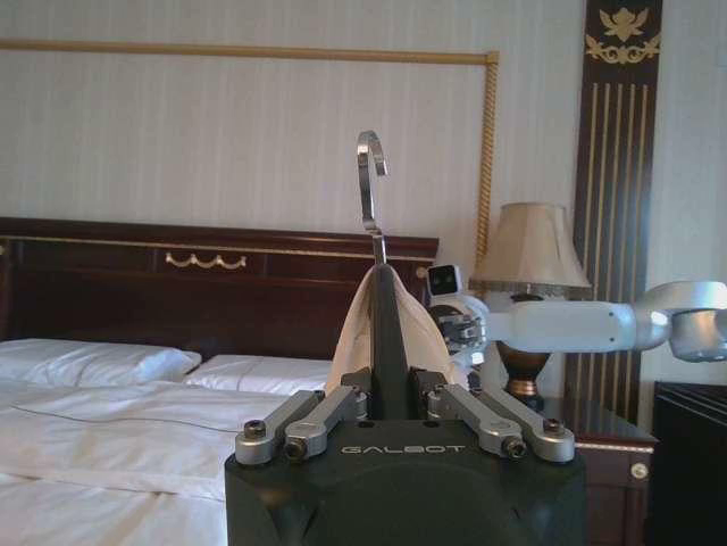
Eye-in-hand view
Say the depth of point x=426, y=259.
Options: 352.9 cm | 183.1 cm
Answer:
183.1 cm
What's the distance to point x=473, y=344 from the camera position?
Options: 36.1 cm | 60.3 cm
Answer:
60.3 cm
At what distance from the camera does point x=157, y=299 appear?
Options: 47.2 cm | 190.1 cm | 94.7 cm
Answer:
190.1 cm
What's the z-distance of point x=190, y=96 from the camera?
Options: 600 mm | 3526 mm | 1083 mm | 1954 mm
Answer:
1954 mm
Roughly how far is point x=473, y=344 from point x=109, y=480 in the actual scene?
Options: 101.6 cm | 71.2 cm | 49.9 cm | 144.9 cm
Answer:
71.2 cm
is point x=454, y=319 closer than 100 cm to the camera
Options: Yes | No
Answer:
Yes
